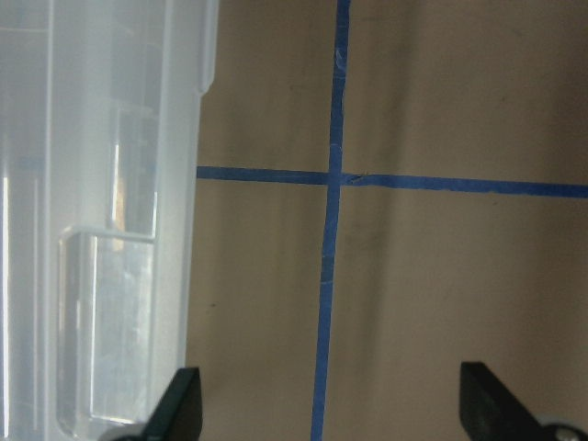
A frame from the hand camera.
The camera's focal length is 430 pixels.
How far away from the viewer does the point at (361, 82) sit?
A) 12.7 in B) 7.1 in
A) 12.7 in
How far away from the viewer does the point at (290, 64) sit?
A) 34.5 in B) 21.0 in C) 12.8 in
C) 12.8 in
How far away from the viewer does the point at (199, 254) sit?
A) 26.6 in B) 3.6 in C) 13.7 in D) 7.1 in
C) 13.7 in
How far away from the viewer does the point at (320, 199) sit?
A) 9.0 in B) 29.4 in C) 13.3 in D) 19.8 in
C) 13.3 in
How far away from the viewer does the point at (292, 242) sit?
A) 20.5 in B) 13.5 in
B) 13.5 in
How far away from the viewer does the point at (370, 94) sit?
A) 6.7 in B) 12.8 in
B) 12.8 in
